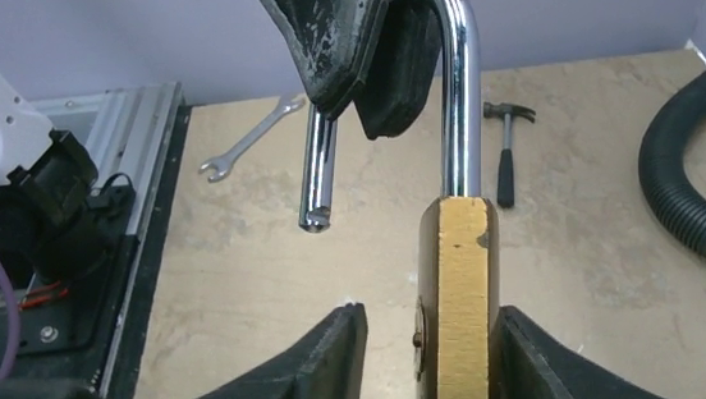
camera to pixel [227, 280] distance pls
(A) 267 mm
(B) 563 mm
(B) 563 mm
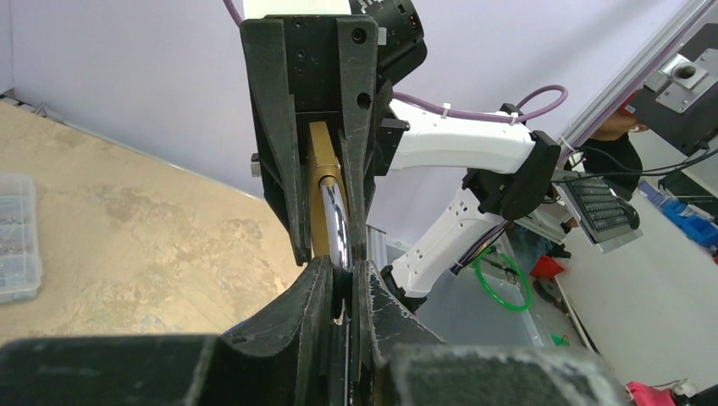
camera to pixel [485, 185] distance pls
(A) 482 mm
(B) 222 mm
(A) 482 mm
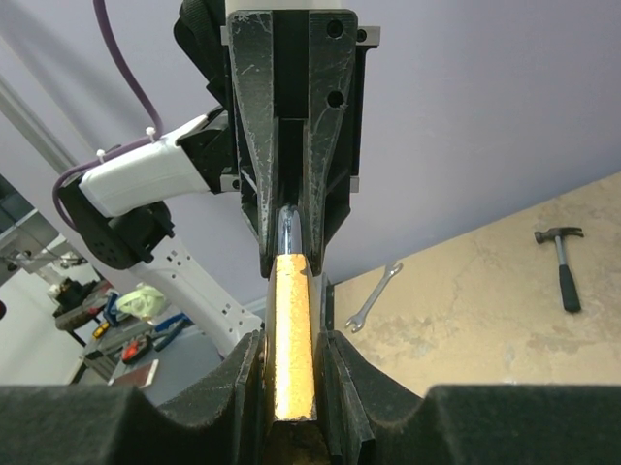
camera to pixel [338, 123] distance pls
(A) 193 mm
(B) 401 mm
(A) 193 mm
